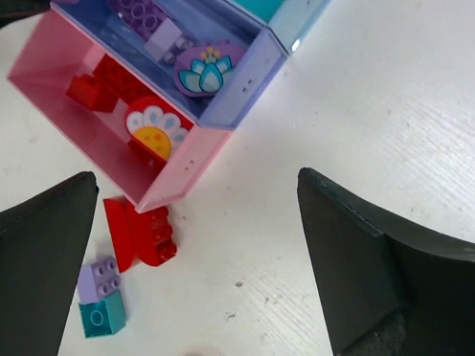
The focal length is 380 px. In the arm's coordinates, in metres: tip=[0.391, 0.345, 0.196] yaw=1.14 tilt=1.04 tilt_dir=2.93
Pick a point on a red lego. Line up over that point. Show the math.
Red lego: pixel (141, 233)
Where the gripper would land: (274, 177)
Offset right in the image ≈ -0.105 m
Offset up in the image ≈ -0.044 m
Image right, in the arm's axes = (cos(yaw), sin(yaw)) = (cos(1.14), sin(1.14)) = (0.418, 0.909)
Image up, in the arm's axes = (-sin(yaw), cos(yaw)) = (-0.909, 0.418)
Move = offset right · image right + offset up · image up = -0.105 · (0.418, 0.909) + (-0.044) · (-0.909, 0.418) = (-0.004, -0.114) m
New position = tip + move = (0.391, 0.345) + (-0.004, -0.114) = (0.387, 0.231) m
Distance to move = √((-0.004)² + (-0.114)²) = 0.114 m
Lined up already (within 0.02 m)? 0.114 ≥ 0.02, so no
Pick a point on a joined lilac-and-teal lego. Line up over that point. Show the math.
Joined lilac-and-teal lego: pixel (98, 296)
Where the gripper would land: (274, 177)
Offset right in the image ≈ -0.150 m
Offset up in the image ≈ -0.099 m
Image right, in the arm's axes = (cos(yaw), sin(yaw)) = (cos(1.14), sin(1.14)) = (0.418, 0.909)
Image up, in the arm's axes = (-sin(yaw), cos(yaw)) = (-0.909, 0.418)
Move = offset right · image right + offset up · image up = -0.150 · (0.418, 0.909) + (-0.099) · (-0.909, 0.418) = (0.027, -0.178) m
New position = tip + move = (0.391, 0.345) + (0.027, -0.178) = (0.418, 0.167) m
Distance to move = √(0.027² + (-0.178)²) = 0.180 m
Lined up already (within 0.02 m)? 0.180 ≥ 0.02, so no
